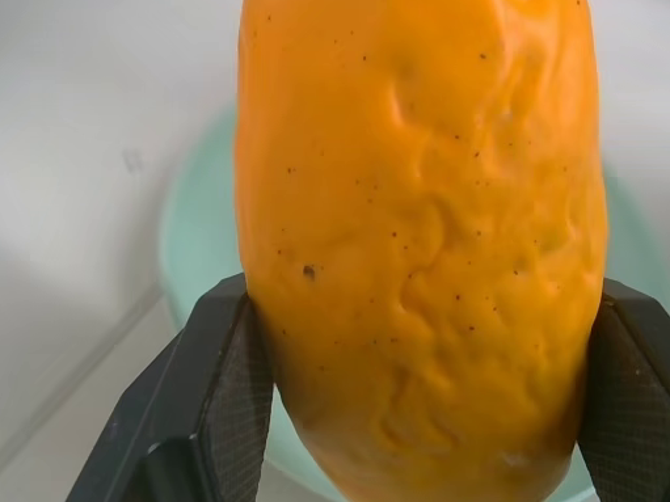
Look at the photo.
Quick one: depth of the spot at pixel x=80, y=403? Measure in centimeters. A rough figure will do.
I'd say 18 cm.
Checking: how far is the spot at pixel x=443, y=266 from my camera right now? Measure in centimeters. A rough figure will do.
Its depth is about 6 cm.
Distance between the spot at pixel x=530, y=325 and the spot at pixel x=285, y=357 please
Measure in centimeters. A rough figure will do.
Straight line: 3 cm.
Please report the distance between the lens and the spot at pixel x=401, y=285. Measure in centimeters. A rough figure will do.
Roughly 6 cm.
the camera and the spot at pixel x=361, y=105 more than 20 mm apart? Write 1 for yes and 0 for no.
1
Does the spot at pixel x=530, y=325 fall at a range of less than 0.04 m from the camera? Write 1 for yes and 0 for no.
0
